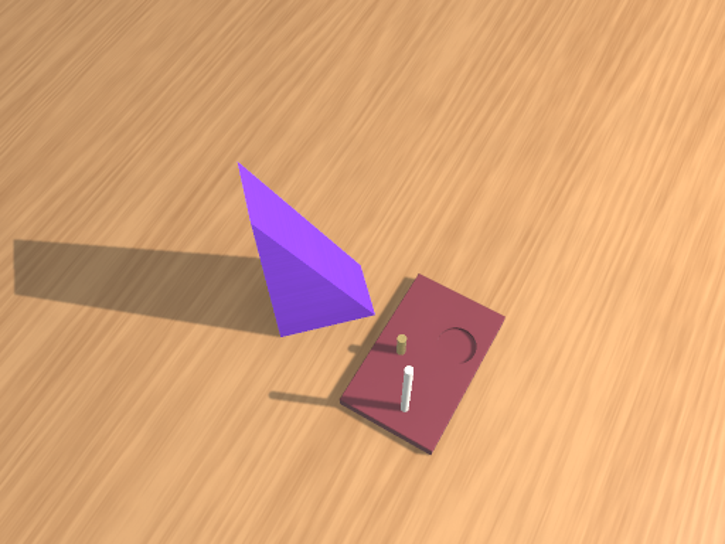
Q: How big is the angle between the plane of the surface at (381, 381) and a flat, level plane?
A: about 0 degrees
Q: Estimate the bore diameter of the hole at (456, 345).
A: about 1.1 in
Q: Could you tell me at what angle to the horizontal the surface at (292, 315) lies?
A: about 90 degrees
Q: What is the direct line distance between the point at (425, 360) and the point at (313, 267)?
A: about 4.3 in
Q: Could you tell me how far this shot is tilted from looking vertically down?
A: about 30 degrees
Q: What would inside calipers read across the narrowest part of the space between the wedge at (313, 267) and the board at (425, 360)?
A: about 0.5 in
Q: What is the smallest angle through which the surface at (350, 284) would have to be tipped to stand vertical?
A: about 25 degrees
